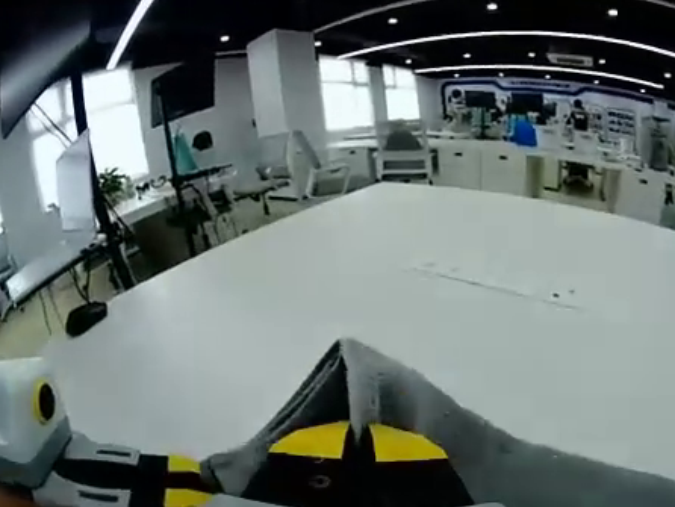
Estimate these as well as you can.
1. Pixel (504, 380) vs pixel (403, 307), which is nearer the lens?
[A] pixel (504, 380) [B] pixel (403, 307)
A
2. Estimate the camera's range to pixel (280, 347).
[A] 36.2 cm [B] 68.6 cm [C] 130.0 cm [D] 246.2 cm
A
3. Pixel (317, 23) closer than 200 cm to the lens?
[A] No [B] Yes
A
